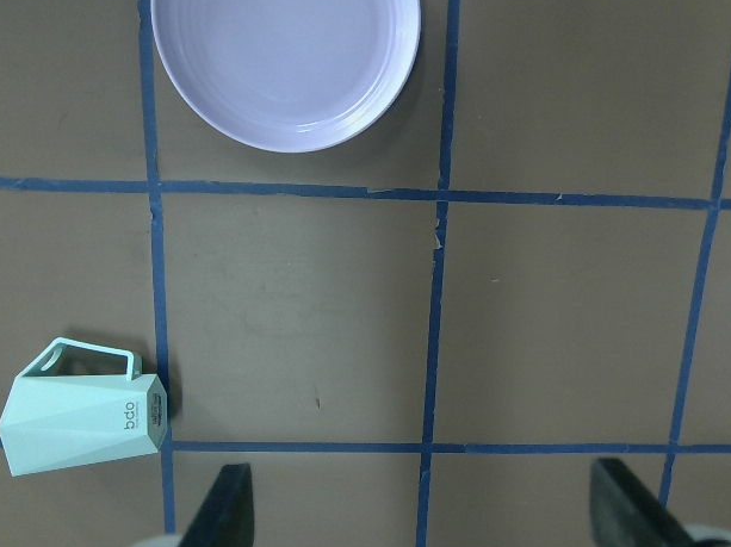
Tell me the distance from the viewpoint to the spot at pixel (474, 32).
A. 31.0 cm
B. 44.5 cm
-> B
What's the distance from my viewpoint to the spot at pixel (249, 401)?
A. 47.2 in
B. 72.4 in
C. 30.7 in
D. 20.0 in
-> D
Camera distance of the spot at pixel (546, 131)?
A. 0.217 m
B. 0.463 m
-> B
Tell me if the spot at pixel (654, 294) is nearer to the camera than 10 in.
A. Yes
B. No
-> B
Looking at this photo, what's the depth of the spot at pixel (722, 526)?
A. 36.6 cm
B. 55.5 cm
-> B
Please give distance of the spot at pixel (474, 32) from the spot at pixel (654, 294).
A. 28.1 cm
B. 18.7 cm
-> A
